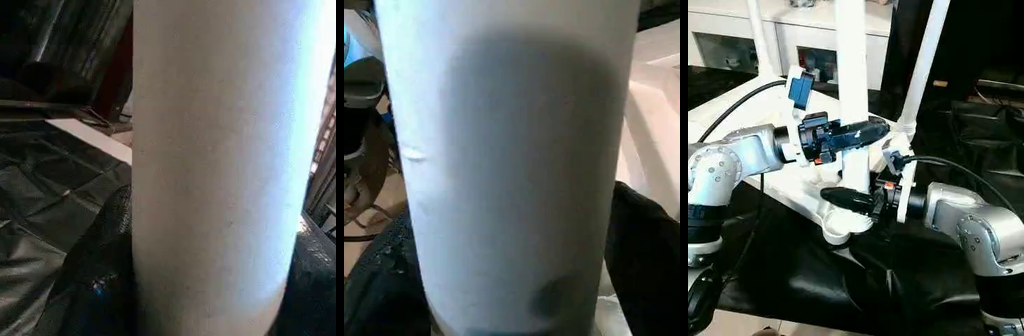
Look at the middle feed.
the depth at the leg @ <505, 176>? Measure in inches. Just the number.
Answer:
1.9
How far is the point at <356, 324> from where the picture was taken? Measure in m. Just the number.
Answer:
0.051
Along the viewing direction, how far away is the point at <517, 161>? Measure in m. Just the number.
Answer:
0.047
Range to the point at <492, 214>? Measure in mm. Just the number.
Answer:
51
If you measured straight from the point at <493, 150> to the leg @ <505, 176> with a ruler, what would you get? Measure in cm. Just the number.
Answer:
0.5
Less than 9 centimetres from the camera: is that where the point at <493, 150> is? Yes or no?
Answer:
Yes
